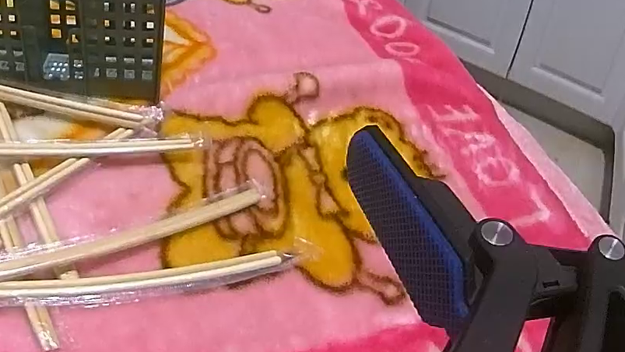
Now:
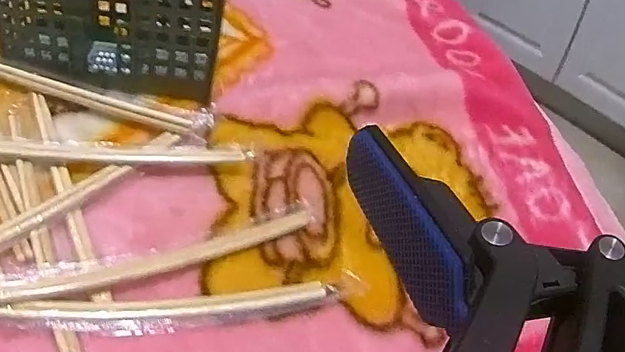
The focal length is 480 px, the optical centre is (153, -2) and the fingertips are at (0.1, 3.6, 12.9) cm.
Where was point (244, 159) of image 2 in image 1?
[194, 147]
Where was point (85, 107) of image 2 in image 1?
[42, 111]
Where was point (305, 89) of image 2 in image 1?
[248, 84]
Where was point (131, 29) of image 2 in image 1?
[81, 38]
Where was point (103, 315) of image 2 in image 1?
[71, 290]
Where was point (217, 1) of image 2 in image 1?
[159, 5]
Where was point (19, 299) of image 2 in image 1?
out of view
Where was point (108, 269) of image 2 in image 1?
[73, 249]
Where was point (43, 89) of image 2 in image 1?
[3, 96]
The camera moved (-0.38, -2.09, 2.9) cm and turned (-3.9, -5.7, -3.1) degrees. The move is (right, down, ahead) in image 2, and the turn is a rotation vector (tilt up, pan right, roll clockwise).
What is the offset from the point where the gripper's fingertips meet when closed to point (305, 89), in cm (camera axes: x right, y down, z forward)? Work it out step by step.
Match in image 1: (248, 84)
Lens distortion: too large to triangulate
Estimated depth ~ 35.9 cm
Right of the camera ~ 11.9 cm
Down from the camera ~ 7.2 cm
From the fingertips = (right, down, depth) - fingertips = (11.9, 7.2, 35.9) - (0.1, 3.6, 12.9) = (11.8, 3.6, 23.0) cm
Would closing now pinch that exact spot? no
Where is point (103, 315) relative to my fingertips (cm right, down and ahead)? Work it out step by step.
Match in image 1: (71, 290)
Lens distortion: too large to triangulate
Estimated depth ~ 19.8 cm
Right of the camera ~ -2.5 cm
Down from the camera ~ 15.6 cm
From the fingertips = (right, down, depth) - fingertips = (-2.5, 15.6, 19.8) - (0.1, 3.6, 12.9) = (-2.6, 12.0, 6.9) cm
Would closing now pinch that exact spot? no
